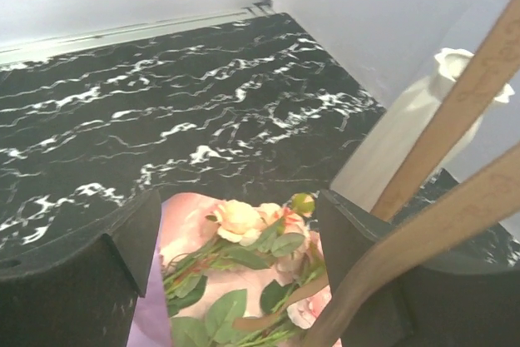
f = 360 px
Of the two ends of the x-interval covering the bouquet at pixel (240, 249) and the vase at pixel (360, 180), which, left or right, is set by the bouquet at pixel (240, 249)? left
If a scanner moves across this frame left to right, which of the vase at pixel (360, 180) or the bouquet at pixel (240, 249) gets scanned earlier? the bouquet
